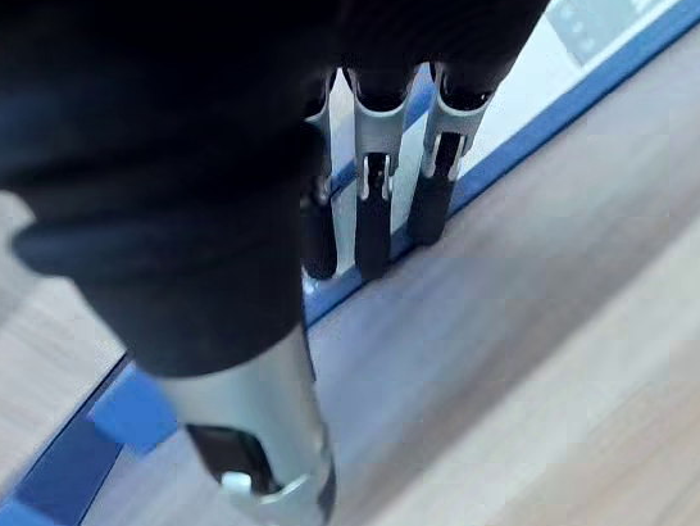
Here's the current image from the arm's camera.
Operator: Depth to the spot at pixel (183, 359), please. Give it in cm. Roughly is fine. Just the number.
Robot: 6
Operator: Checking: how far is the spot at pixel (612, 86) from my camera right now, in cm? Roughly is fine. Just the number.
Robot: 13
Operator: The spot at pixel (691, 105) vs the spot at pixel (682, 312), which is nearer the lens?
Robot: spot at pixel (682, 312)
